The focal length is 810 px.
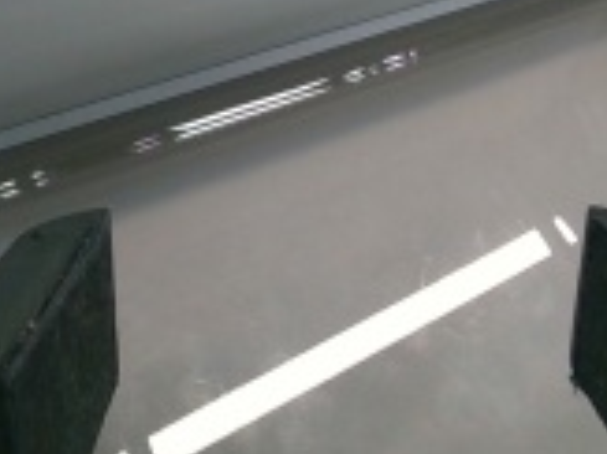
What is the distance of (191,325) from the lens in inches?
5.06

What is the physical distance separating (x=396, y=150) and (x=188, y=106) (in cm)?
4.1

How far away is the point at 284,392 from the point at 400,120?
6.3 centimetres

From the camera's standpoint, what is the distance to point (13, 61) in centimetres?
12.4

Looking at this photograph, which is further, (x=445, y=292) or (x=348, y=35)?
(x=348, y=35)

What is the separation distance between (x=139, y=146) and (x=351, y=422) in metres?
0.062

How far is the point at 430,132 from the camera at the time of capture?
6.31 inches

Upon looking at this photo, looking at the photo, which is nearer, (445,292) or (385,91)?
(445,292)

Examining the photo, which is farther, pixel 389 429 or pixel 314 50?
pixel 314 50

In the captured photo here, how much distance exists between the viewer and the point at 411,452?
0.124 metres

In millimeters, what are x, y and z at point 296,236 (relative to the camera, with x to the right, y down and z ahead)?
(-2, 2, 141)

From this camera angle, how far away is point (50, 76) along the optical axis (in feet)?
0.433

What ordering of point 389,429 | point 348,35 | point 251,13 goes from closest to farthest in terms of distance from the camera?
point 389,429
point 251,13
point 348,35

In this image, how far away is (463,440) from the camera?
126 millimetres

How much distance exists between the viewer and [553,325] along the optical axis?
0.461ft

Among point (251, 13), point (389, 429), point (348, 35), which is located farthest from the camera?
point (348, 35)

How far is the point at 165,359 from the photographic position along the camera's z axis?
0.125 meters

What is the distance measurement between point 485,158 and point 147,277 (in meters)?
0.070

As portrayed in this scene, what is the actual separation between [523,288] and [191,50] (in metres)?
0.073

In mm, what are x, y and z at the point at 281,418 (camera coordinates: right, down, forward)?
(-4, 29, 123)

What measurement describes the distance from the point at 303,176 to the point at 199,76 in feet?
0.094

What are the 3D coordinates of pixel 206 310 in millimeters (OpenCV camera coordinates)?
(-16, 14, 130)

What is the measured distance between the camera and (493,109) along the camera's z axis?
0.547 ft
